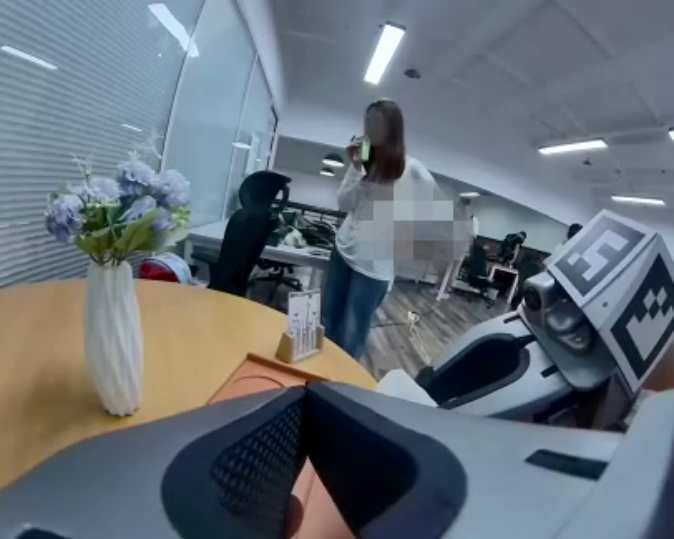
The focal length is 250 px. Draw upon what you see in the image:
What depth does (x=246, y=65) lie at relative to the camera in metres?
1.676

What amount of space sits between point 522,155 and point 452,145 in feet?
4.646

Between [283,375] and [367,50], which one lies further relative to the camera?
[367,50]

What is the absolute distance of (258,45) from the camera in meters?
1.708

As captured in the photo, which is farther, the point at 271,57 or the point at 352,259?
the point at 271,57

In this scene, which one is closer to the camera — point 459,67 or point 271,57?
point 271,57

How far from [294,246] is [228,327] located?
117.1 centimetres

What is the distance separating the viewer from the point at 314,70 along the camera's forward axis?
3112 mm

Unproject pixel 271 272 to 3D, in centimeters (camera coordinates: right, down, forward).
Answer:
(-76.4, 4.2, 285.2)

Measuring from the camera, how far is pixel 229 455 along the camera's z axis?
5.6cm

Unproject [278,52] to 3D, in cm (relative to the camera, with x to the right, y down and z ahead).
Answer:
(-65.3, -261.7, 235.0)

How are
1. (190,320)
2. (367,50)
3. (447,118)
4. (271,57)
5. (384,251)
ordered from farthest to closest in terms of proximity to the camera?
(447,118) → (367,50) → (271,57) → (384,251) → (190,320)

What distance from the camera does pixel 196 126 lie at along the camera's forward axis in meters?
1.249

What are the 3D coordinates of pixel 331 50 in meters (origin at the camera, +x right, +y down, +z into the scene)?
(-0.013, -2.902, 2.657)

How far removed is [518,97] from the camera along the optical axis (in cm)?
291.2

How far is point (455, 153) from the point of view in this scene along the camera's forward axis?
382.4 centimetres

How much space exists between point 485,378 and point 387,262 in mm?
1008

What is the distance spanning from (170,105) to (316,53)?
2.862m

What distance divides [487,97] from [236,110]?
370.9cm

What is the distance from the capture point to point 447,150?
12.473ft

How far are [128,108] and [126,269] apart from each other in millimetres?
952

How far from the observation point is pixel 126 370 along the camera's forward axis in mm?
234

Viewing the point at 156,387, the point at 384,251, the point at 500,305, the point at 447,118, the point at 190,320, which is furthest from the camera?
the point at 500,305
